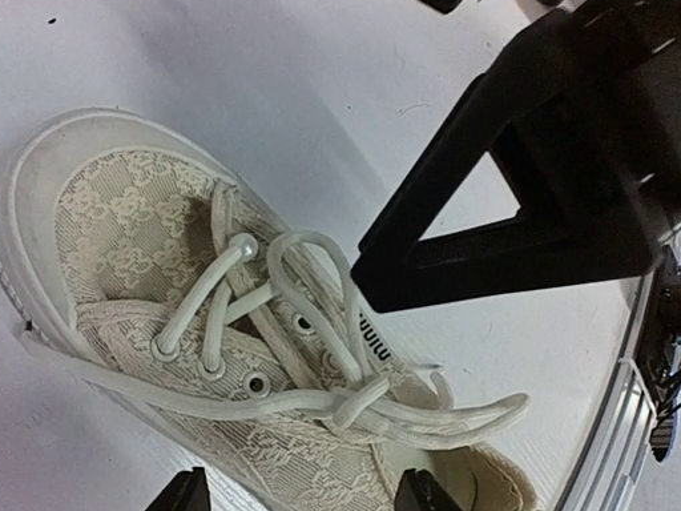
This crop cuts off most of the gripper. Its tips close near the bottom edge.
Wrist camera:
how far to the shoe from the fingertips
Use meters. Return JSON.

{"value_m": 0.092}

